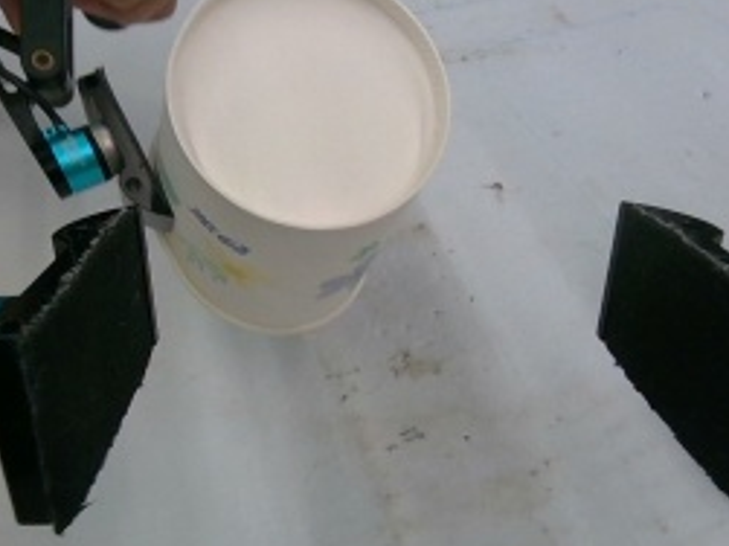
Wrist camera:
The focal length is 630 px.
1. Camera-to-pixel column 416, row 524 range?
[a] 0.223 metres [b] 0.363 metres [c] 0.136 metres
a
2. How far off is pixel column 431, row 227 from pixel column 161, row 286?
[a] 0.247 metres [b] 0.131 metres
b
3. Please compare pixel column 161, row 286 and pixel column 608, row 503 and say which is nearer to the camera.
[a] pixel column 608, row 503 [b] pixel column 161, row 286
a
